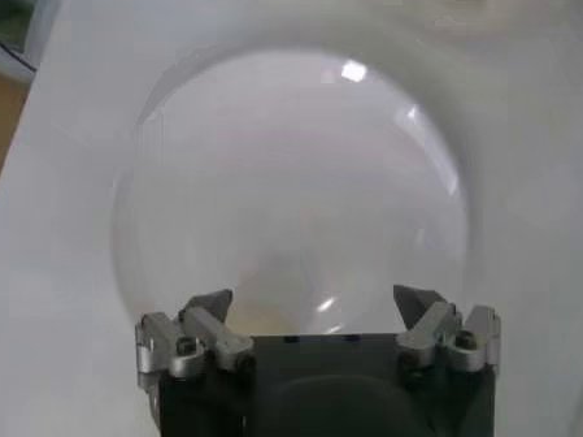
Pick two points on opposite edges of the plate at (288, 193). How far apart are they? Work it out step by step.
Actual size ≈ 30.3 cm
Opposite edges: (118, 192), (462, 192)
Size in pixels = 462 − 118 = 344 px
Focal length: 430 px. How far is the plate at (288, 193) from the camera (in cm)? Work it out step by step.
Distance = focal length × actual size ÷ size in pixels = 430 × 30.3 ÷ 344 = 37.9 cm
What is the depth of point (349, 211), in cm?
40.1
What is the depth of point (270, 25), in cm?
38.8
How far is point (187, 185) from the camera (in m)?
0.382
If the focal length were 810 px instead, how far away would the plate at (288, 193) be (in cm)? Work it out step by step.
Distance = focal length × actual size ÷ size in pixels = 810 × 30.3 ÷ 344 = 71.3 cm
